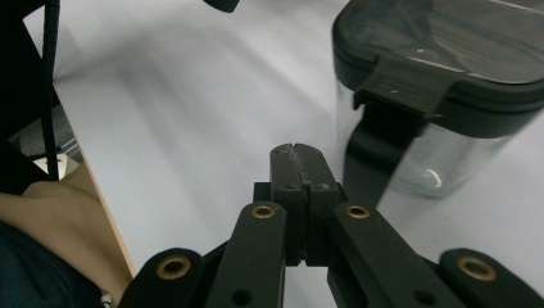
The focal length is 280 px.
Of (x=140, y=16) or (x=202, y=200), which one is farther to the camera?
(x=140, y=16)

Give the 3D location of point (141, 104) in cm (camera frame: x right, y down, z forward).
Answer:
(-11.2, -4.2, 24.1)

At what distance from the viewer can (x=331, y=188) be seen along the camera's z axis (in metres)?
0.078

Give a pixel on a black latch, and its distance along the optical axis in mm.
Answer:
(377, 148), 93 mm

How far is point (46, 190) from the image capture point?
0.845 feet

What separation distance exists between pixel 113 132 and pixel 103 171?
0.117 ft

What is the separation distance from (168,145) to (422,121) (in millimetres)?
178

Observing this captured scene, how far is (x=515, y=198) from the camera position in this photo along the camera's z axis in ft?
0.464

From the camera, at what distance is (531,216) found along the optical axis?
0.447ft

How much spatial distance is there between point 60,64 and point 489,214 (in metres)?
0.392

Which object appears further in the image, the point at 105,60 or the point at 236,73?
the point at 105,60

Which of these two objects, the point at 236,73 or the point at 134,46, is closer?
the point at 236,73

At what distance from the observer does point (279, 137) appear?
0.191 meters

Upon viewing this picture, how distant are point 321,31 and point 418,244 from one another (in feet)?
0.577

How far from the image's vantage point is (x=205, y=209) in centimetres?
17.9

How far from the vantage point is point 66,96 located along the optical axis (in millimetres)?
271

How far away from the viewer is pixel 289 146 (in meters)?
0.108

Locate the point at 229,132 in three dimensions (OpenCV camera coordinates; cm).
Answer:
(-3.1, -1.5, 20.4)
